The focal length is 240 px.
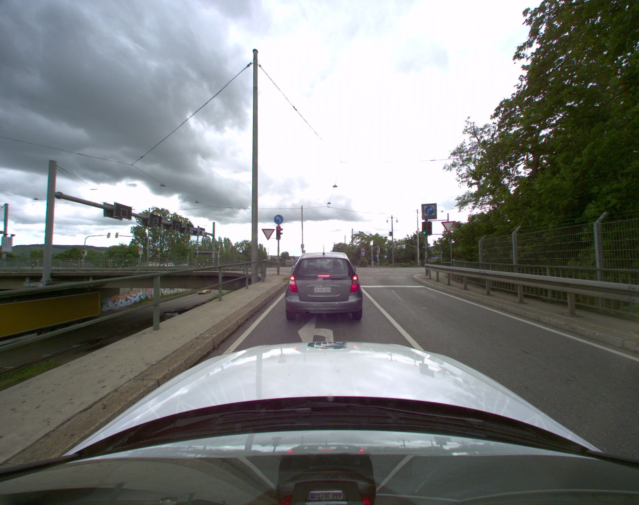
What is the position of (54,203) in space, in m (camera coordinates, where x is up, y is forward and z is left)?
(3.32, 16.88, 19.04)

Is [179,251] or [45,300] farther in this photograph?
[179,251]

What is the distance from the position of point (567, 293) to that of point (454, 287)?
3848mm

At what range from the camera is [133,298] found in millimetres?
43215

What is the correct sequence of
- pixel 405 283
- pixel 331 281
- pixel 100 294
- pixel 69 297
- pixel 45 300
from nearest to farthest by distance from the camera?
1. pixel 331 281
2. pixel 405 283
3. pixel 45 300
4. pixel 69 297
5. pixel 100 294

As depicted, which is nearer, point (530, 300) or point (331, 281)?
point (331, 281)

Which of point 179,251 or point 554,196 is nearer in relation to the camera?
point 554,196

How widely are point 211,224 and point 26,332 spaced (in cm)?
2409

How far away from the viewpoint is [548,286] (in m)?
5.63

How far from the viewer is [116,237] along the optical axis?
44.9 metres

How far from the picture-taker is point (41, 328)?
23517 mm

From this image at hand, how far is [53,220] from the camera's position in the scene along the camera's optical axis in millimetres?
16813

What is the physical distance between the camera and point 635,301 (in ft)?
13.2

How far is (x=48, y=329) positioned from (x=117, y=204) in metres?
15.3

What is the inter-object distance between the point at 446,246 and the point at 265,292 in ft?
145

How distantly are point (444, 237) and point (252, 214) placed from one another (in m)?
41.7

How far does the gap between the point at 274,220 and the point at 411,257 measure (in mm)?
40759

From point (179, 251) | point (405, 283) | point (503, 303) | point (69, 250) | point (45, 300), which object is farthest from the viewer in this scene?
point (179, 251)

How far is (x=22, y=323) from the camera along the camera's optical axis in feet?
71.9

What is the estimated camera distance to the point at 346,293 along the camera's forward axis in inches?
204

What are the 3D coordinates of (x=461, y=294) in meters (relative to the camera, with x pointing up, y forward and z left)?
(-1.50, 8.33, -4.81)

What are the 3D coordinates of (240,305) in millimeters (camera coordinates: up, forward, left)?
(-1398, 6228, 2184)

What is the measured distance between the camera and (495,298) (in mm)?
7260
